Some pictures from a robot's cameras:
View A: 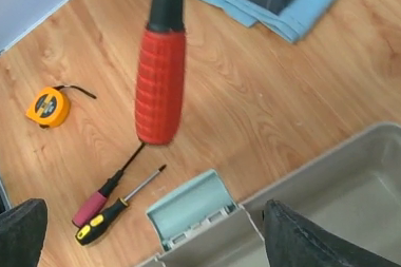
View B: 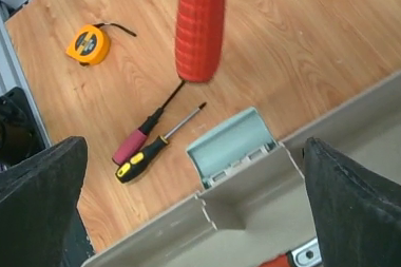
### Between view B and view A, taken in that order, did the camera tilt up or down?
up

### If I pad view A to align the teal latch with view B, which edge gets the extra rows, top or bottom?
bottom

